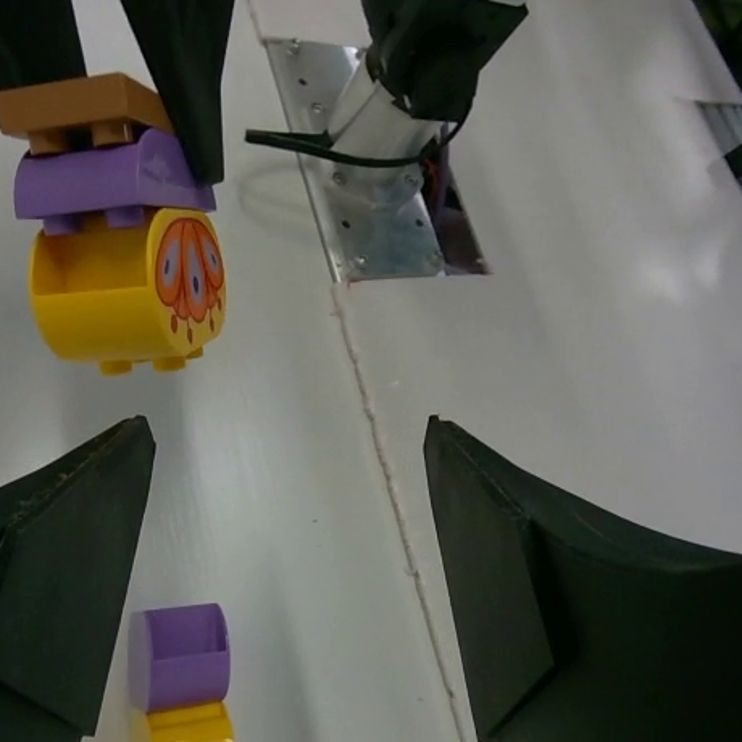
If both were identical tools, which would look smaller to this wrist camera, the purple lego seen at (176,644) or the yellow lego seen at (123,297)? the purple lego
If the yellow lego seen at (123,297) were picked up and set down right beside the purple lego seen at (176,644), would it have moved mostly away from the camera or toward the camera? away from the camera
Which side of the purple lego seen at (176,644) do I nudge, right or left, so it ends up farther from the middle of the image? right
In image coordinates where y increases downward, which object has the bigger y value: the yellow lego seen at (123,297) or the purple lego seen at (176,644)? the purple lego
